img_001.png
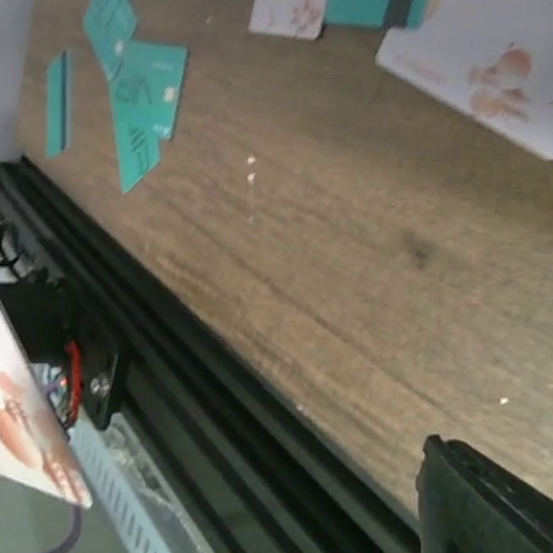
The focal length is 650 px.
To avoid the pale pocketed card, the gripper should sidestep left.
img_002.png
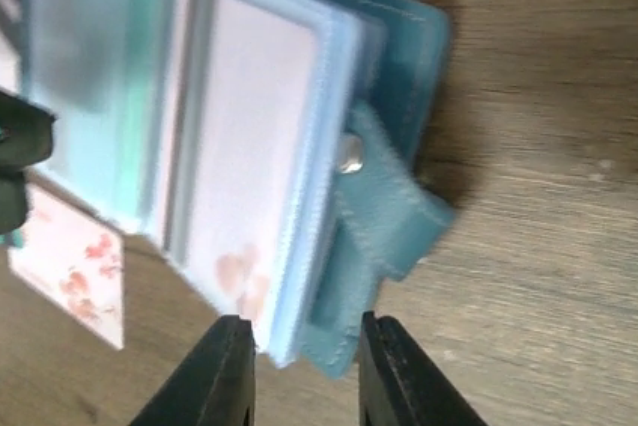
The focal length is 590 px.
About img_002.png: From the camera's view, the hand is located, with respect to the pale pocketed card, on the right.
